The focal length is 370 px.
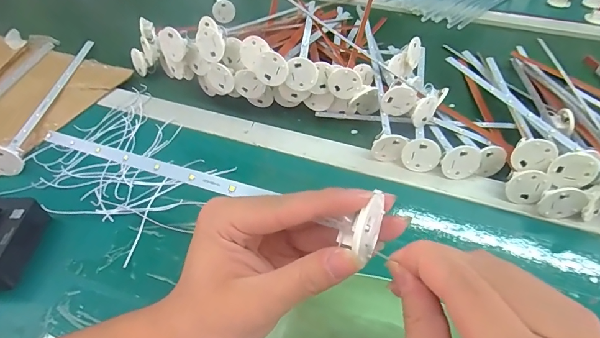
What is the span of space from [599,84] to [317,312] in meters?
0.54

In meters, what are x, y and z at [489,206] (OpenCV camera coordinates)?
(0.191, 0.038, 0.376)

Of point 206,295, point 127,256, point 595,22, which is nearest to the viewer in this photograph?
point 206,295

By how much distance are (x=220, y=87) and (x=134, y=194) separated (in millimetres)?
162

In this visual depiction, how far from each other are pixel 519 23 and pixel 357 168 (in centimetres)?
52.9

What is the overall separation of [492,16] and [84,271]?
759mm

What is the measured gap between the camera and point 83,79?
1.697ft

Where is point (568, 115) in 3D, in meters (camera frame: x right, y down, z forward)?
(0.308, -0.061, 0.429)

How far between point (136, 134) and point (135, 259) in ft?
0.56

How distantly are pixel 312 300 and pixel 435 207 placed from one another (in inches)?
6.31

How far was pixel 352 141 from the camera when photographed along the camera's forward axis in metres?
0.45

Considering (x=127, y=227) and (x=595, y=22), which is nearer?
(x=127, y=227)

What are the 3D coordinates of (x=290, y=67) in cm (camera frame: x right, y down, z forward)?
(-1.0, -11.1, 41.0)

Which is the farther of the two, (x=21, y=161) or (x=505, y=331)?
(x=21, y=161)

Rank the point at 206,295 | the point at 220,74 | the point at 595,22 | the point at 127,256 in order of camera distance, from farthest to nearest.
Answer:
the point at 595,22, the point at 220,74, the point at 127,256, the point at 206,295

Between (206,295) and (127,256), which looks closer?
(206,295)

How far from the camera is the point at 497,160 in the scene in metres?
0.40

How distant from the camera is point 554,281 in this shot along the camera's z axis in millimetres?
314

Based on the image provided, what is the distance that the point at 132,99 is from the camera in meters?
0.49

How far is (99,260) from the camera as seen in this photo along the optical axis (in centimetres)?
33.2

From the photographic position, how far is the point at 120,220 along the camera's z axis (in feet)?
1.18

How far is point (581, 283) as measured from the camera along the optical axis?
315mm

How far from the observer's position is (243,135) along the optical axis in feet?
1.47
